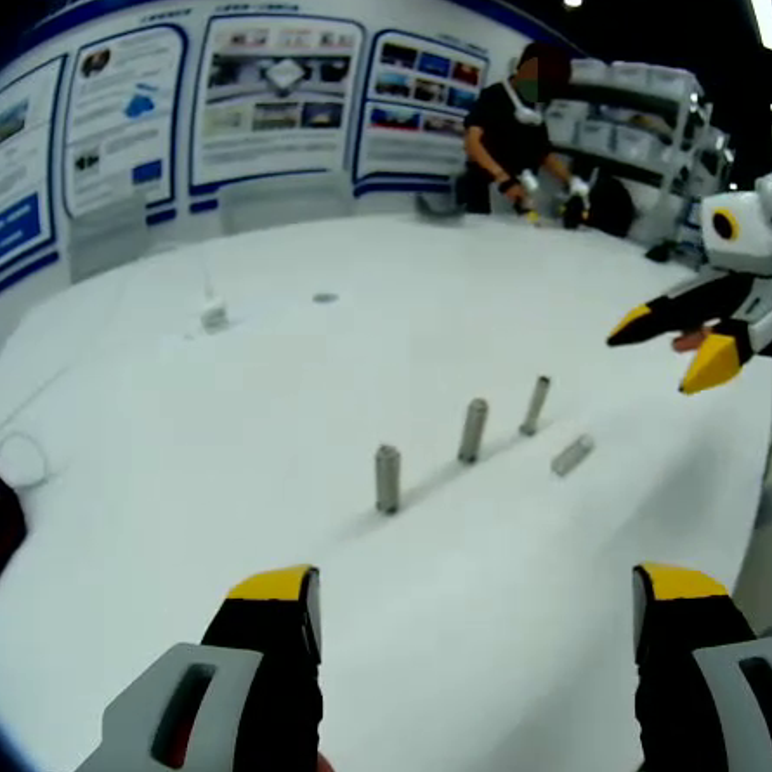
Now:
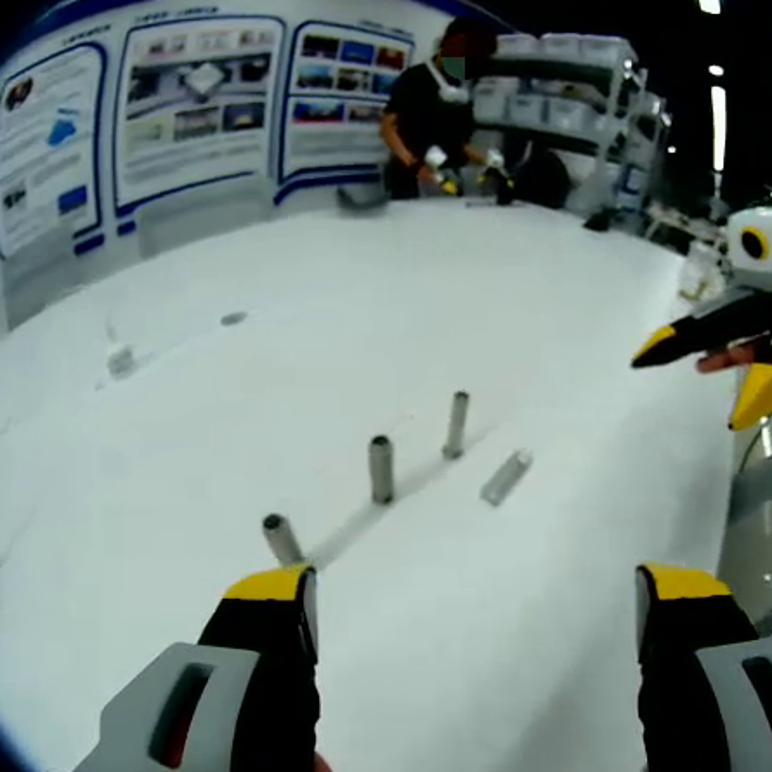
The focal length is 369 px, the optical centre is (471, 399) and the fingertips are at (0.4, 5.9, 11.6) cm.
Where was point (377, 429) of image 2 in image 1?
[474, 394]
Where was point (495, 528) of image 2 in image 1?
[561, 494]
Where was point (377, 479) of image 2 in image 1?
[466, 438]
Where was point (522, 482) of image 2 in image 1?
[584, 462]
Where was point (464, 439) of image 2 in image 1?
[538, 420]
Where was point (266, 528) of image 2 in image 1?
[377, 461]
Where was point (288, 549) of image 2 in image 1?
[390, 486]
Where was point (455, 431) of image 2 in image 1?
[533, 411]
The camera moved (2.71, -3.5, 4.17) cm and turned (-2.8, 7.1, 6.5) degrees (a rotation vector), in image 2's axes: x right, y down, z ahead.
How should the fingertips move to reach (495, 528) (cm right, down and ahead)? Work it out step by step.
In image 1: (561, 494)
Lens distortion: small
With the camera's turn undone = (561, 494) rotated by (2.8, -7.1, -6.5) degrees = (522, 465)
Parallax in y = 465 - 528 = -63 px
Pixels from centre = 465 - 399 = 66 px
Depth = (focal length * move down - pixels from centre * move ahead) / parallax = (369 * (-3.5) - 66 * 4.17) / (-63) = (-1291.5 - 275.22) / (-63) = -1566.72 / (-63) = 24.9 cm
Right of the camera ≈ 1.7 cm
Down from the camera ≈ 9.1 cm
Offset = (right, down, depth) - fingertips = (1.7, 9.1, 24.9) - (0.4, 5.9, 11.6) = (1.3, 3.2, 13.3) cm
Would closing now pinch that exact spot? no
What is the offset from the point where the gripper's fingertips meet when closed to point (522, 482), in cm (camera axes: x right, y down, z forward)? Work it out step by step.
In image 1: (584, 462)
Lens distortion: small
With the camera's turn undone = (584, 462) rotated by (2.8, -7.1, -6.5) degrees = (540, 432)
Parallax in y = 432 - 482 = -50 px
Pixels from centre = 432 - 399 = 33 px
Depth = (focal length * move down - pixels from centre * move ahead) / parallax = (369 * (-3.5) - 33 * 4.17) / (-50) = (-1291.5 - 137.61) / (-50) = -1429.11 / (-50) = 28.6 cm
Right of the camera ≈ 4.1 cm
Down from the camera ≈ 6.6 cm
Offset = (right, down, depth) - fingertips = (4.1, 6.6, 28.6) - (0.4, 5.9, 11.6) = (3.7, 0.7, 17.0) cm
Would closing now pinch that exact spot? no
